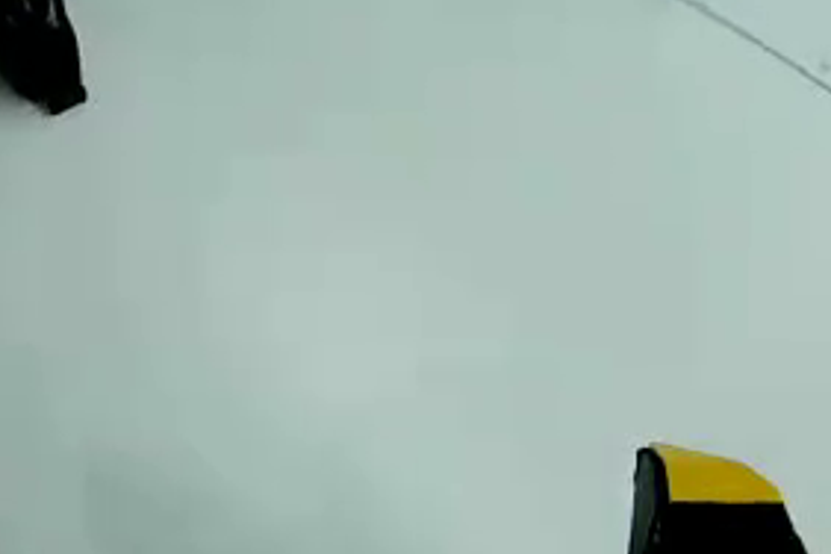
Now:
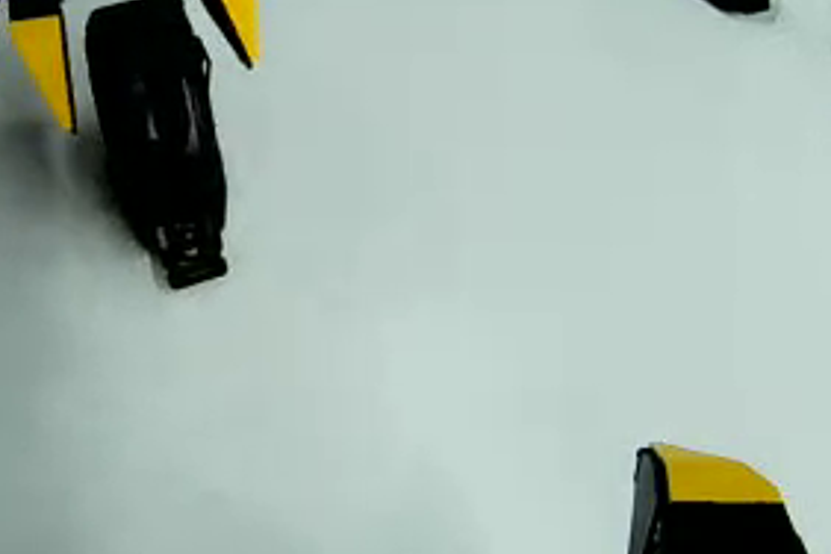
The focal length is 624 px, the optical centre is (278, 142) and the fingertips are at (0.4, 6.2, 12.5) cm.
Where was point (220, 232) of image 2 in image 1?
[79, 78]
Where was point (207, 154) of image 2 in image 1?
[63, 27]
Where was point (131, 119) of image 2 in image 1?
out of view
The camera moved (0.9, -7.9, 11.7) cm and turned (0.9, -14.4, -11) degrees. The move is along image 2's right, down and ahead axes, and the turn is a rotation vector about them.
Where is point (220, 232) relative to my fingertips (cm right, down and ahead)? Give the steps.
Match in image 1: (79, 78)
Lens distortion: small
Corrected for the turn = (79, 78) rotated by (-0.9, 14.4, 11) degrees = (255, 70)
Disparity in y = 70 - 232 = -162 px
Pixels from centre = 70 - 142 = -72 px
Depth = (focal length · move down - pixels from centre · move ahead) / disparity = (624 · (-7.9) - (-72) · 11.7) / (-162) = (-4929.6 - (-842.4)) / (-162) = -4087.2 / (-162) = 25.2 cm
Right of the camera = (x - centre x) · depth / focal length = (220 - 278) · 25.2 / 624 = -2.3 cm
Down from the camera = (y - centre y) · depth / focal length = (232 - 142) · 25.2 / 624 = 3.6 cm
Offset = (right, down, depth) - fingertips = (-2.3, 3.6, 25.2) - (0.4, 6.2, 12.5) = (-2.7, -2.6, 12.7) cm
Between the fingers? no
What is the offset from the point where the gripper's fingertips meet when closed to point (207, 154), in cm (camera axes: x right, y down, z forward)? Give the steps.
Match in image 1: (63, 27)
Lens distortion: too large to triangulate
Depth ≈ 24.0 cm
Right of the camera = (x - centre x) · depth / focal length = (207 - 278) · 24.0 / 624 = -2.7 cm
Down from the camera = (y - centre y) · depth / focal length = (154 - 142) · 24.0 / 624 = 0.5 cm
Offset = (right, down, depth) - fingertips = (-2.7, 0.5, 24.0) - (0.4, 6.2, 12.5) = (-3.1, -5.7, 11.5) cm
Between the fingers? no
